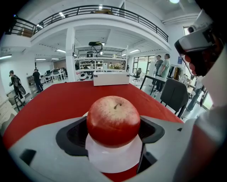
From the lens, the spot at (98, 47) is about 1.59 meters away.
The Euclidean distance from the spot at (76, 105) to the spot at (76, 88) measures 0.16 meters.
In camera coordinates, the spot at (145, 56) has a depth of 4.61 meters.
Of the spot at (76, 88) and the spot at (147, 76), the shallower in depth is the spot at (76, 88).
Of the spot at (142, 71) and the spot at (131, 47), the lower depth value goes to the spot at (131, 47).
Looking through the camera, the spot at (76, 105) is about 0.17 meters away.
